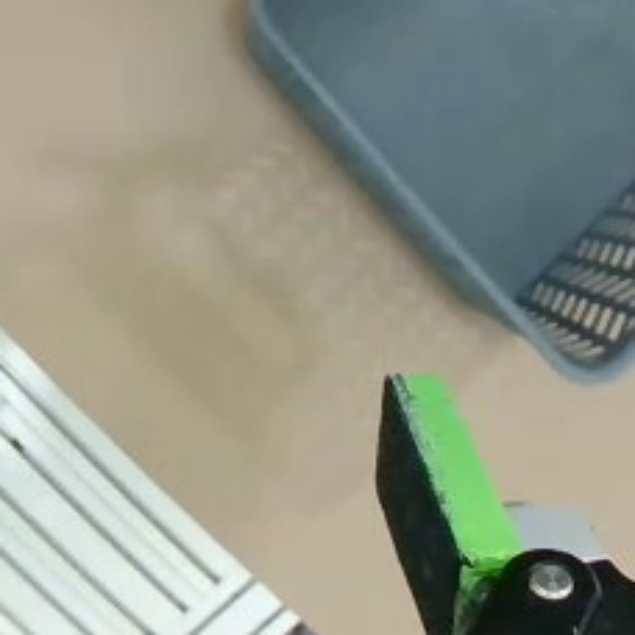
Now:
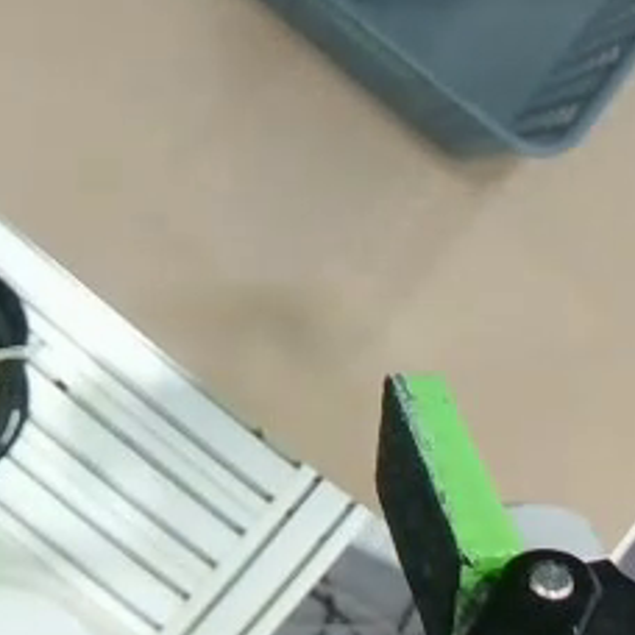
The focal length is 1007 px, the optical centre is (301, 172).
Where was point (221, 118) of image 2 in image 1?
[238, 240]
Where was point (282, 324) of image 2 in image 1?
[273, 459]
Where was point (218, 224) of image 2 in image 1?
[221, 351]
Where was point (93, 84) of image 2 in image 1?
[105, 185]
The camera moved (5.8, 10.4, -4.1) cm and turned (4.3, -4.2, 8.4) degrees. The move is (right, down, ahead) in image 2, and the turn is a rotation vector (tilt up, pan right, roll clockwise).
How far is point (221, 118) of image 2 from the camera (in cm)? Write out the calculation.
In image 1: (238, 240)
Lens distortion: small
With the camera's turn undone = (238, 240) rotated by (-4.3, 4.2, -8.4) degrees = (328, 319)
Disparity in y = 319 - 118 = 201 px
Pixels from centre = 319 - 172 = 147 px
Depth = (focal length × move down - pixels from centre × move ahead) / disparity = (1007 × 10.4 - 147 × (-4.1)) / 201 = (10472.8 - (-602.7)) / 201 = 11075.5 / 201 = 55.1 cm
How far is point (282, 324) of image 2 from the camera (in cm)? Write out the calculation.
In image 1: (273, 459)
Lens distortion: too large to triangulate
Depth ≈ 54.2 cm
